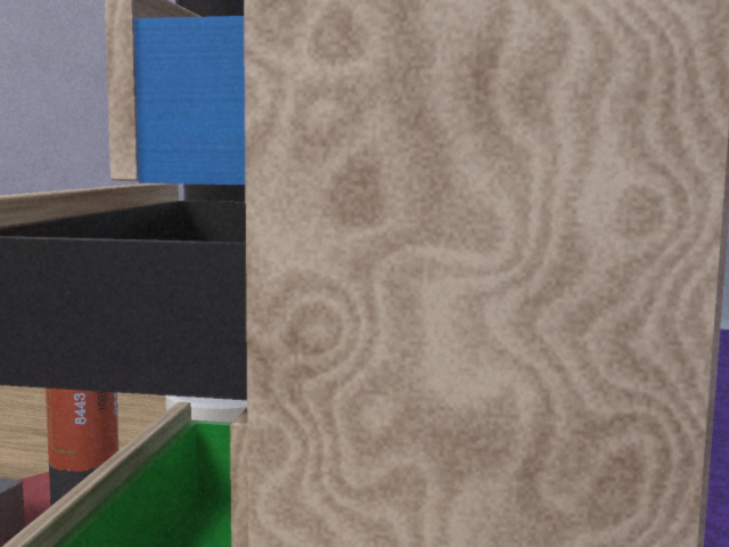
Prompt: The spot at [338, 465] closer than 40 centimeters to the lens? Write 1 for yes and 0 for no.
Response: 1

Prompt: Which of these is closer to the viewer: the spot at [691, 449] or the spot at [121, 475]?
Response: The spot at [691, 449] is closer.

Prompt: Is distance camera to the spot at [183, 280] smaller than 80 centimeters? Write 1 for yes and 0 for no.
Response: 1

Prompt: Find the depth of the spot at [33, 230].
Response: Somewhere near 43.9 centimeters.

